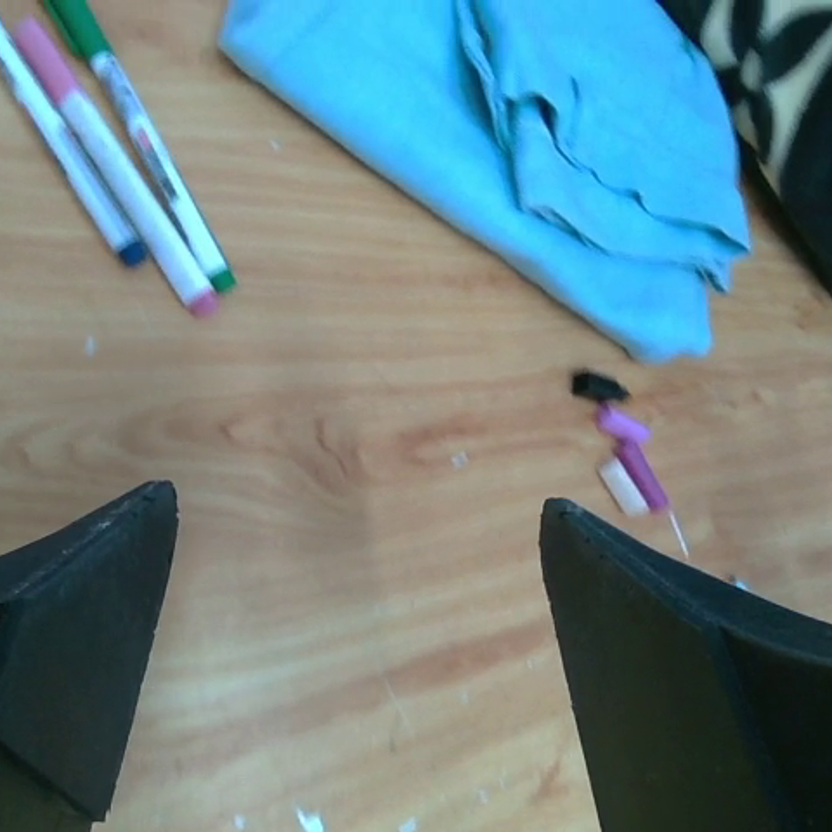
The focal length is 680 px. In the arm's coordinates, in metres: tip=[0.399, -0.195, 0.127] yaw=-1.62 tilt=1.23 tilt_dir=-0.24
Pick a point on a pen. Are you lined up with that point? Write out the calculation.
Pen: pixel (80, 30)
Spot straight below the gripper: (206, 554)
Gap right in the picture ≈ -0.073 m
Gap up in the picture ≈ 0.189 m
Picture right, in the arm's axes = (cos(yaw), sin(yaw)) = (cos(-1.62), sin(-1.62)) = (-0.049, -0.999)
Picture up, in the arm's axes = (-sin(yaw), cos(yaw)) = (0.999, -0.049)
Move = gap right × picture right + gap up × picture up = -0.073 × (-0.049, -0.999) + 0.189 × (0.999, -0.049) = (0.192, 0.064) m
Goal = tip + move = (0.399, -0.195) + (0.192, 0.064) = (0.591, -0.131) m
Distance to move = √(0.192² + 0.064²) = 0.202 m
Lined up (within 0.02 m)? 0.202 ≥ 0.02, so no
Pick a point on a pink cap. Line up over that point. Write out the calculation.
Pink cap: pixel (619, 425)
Spot straight below the gripper: (206, 554)
Gap right in the picture ≈ 0.213 m
Gap up in the picture ≈ 0.084 m
Picture right, in the arm's axes = (cos(yaw), sin(yaw)) = (cos(-1.62), sin(-1.62)) = (-0.049, -0.999)
Picture up, in the arm's axes = (-sin(yaw), cos(yaw)) = (0.999, -0.049)
Move = gap right × picture right + gap up × picture up = 0.213 × (-0.049, -0.999) + 0.084 × (0.999, -0.049) = (0.073, -0.217) m
Goal = tip + move = (0.399, -0.195) + (0.073, -0.217) = (0.472, -0.412) m
Distance to move = √(0.073² + (-0.217)²) = 0.229 m
Lined up to begin with (within 0.02 m)? 0.229 ≥ 0.02, so no
